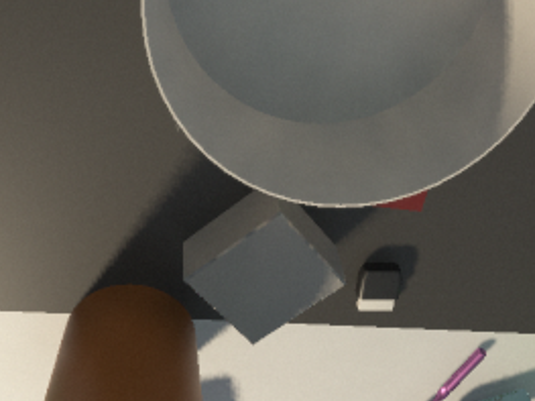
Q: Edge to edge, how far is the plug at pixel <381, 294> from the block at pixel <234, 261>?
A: ~21 mm.
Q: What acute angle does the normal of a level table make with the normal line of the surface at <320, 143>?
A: ~84°.
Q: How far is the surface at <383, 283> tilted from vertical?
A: ~87°.
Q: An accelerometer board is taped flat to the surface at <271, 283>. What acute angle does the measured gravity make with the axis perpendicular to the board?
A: ~0°.
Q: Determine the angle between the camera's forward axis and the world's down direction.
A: ~30°.
